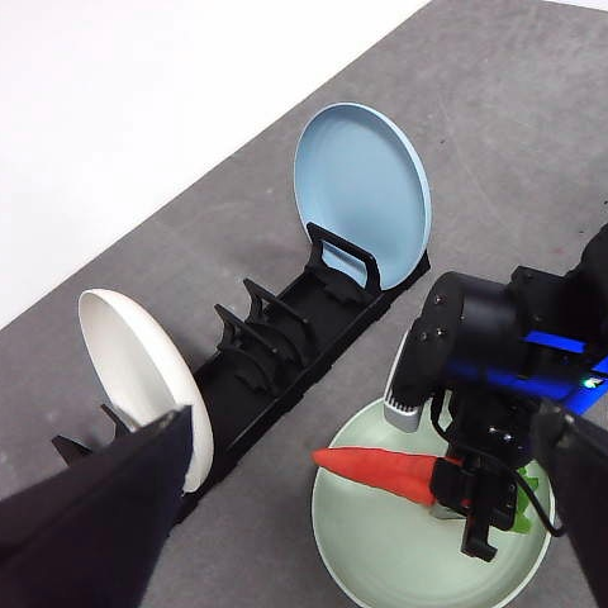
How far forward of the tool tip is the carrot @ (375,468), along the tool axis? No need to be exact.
about 23 centimetres

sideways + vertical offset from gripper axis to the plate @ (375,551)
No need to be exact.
right: 1 centimetre and down: 28 centimetres

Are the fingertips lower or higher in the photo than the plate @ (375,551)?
higher

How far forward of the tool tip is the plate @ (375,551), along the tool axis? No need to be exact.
about 26 centimetres

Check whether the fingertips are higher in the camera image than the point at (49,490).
yes

